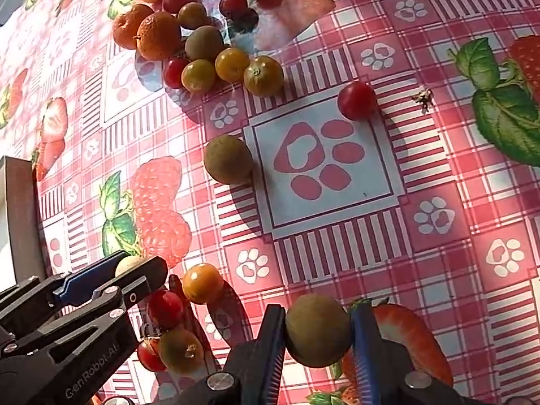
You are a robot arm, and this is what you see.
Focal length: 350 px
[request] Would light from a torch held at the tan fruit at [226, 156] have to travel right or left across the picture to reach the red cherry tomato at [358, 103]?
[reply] right
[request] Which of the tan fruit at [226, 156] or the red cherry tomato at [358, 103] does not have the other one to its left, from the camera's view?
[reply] the tan fruit
